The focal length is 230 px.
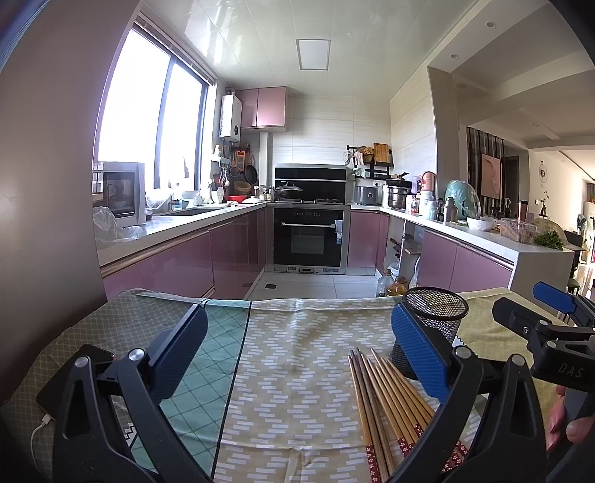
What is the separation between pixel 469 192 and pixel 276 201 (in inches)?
78.80

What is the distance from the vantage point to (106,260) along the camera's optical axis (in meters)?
0.429

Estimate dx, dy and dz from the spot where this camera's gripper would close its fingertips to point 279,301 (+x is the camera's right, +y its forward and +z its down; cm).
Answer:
(-3.4, 27.7, 7.6)

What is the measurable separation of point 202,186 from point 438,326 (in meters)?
2.429

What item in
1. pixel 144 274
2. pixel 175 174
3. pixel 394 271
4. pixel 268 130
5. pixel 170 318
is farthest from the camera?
pixel 268 130

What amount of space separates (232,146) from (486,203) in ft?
12.925

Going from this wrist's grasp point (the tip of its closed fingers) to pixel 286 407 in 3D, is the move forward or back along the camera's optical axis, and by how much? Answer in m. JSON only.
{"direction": "forward", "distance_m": 0.063}

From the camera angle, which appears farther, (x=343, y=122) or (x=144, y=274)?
(x=343, y=122)

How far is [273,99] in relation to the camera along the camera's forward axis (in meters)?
2.426

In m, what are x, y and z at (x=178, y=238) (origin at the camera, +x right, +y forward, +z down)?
(-0.476, 0.818, -0.007)

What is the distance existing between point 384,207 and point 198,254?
6.316ft

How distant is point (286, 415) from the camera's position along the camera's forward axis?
0.600 feet

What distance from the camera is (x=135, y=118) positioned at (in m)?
1.104

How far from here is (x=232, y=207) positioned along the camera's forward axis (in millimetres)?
1724

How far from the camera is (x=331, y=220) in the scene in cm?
242.3

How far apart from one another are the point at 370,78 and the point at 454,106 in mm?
1032

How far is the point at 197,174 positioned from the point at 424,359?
99.18 inches

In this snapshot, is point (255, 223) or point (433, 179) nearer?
point (433, 179)

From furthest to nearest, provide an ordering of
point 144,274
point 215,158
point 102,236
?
point 215,158 > point 144,274 > point 102,236

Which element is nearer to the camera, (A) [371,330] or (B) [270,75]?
(A) [371,330]

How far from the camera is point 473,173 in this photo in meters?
2.711

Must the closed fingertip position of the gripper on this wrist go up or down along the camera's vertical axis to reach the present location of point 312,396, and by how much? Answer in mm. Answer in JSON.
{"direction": "down", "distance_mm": 138}

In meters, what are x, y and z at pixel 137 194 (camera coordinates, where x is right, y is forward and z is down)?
(-0.601, 0.687, -0.170)

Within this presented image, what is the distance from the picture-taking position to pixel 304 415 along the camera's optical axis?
0.183m

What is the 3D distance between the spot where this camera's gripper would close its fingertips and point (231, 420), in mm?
164

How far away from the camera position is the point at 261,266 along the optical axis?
244.3 centimetres

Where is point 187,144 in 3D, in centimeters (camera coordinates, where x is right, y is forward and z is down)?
(-110.1, 194.6, -95.3)
